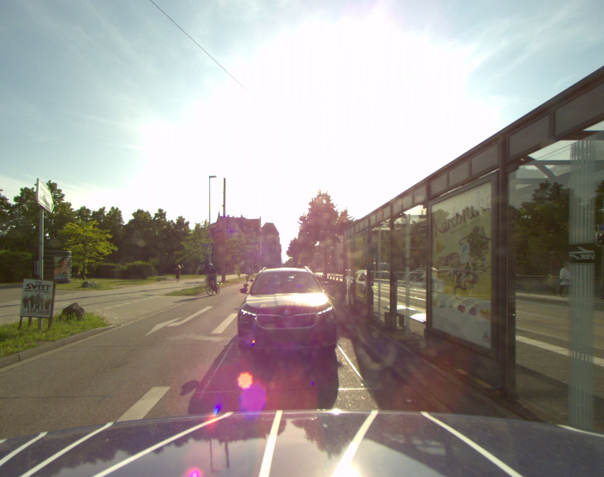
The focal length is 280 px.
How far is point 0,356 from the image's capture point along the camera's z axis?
179 inches

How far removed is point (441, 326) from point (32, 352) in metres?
7.25

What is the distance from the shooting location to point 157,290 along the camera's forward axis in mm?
17963

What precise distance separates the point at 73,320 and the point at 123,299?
6.61m

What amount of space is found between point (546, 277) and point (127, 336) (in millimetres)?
29668

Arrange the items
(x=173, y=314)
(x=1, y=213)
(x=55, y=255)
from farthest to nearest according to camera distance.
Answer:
(x=1, y=213) > (x=55, y=255) > (x=173, y=314)

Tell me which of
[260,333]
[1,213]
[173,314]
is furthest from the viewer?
[1,213]

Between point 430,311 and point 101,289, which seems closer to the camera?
point 430,311

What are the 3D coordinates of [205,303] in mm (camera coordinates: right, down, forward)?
(-4756, 3150, 13138)

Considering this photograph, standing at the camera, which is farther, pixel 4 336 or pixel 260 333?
pixel 4 336

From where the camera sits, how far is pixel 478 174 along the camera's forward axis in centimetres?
324

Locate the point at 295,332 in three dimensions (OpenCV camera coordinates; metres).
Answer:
(-0.11, 1.43, 4.14)

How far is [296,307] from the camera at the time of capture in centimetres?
485

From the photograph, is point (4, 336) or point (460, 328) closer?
point (460, 328)

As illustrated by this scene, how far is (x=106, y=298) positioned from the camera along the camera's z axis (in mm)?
13076

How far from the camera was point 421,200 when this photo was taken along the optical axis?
4.41 metres

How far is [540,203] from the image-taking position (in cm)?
459

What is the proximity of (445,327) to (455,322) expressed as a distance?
0.23 meters

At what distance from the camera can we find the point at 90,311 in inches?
373

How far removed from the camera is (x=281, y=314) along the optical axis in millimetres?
4476

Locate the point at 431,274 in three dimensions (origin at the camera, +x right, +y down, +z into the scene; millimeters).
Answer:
(1756, 513, 3982)

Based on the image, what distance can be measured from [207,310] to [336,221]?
357 inches

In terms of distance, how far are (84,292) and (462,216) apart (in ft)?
63.5
